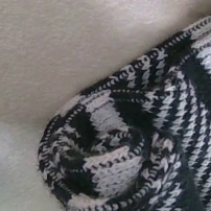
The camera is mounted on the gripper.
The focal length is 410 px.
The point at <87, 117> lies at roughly 0.101 m from the camera.
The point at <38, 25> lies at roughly 0.101 m from the camera.
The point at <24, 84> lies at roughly 0.107 m from the camera.
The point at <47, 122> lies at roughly 0.115 m from the camera.
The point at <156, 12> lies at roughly 0.110 m from the camera.
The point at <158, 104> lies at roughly 0.104 m from the camera.
